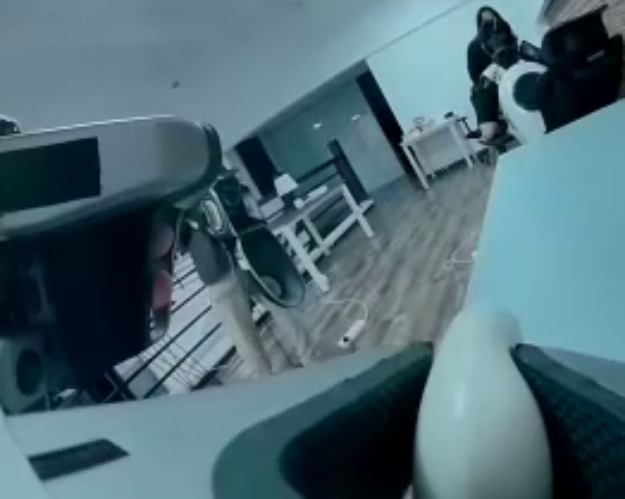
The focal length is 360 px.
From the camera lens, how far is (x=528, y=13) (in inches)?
132.59

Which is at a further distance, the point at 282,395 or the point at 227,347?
the point at 227,347

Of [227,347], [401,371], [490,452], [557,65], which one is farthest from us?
[227,347]

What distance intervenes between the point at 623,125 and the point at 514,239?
45.0 cm

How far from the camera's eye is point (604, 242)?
0.319 metres

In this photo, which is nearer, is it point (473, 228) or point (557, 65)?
point (557, 65)

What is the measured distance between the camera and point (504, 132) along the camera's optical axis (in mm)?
1402

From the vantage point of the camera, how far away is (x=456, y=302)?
1.985m

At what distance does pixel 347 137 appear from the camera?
214.57 inches

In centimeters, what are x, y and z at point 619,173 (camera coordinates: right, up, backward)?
(46.4, 10.3, -40.9)

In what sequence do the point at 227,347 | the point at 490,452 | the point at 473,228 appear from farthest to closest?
the point at 227,347
the point at 473,228
the point at 490,452

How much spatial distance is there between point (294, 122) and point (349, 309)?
377.1cm

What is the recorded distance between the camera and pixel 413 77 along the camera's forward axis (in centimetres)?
447.8

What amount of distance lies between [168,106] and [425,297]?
5.585 meters

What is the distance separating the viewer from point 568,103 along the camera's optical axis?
103.0cm

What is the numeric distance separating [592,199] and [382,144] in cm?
513.5

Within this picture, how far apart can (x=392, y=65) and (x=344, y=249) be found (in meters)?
2.582

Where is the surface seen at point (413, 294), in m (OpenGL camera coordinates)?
(0.649, -0.317, -2.392)

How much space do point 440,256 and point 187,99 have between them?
16.774 feet

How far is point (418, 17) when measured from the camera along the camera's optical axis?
4.060m

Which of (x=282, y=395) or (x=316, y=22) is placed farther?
(x=316, y=22)

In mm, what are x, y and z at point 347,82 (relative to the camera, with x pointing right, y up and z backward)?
(375, 2413, -5036)

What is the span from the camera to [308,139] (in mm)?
5732
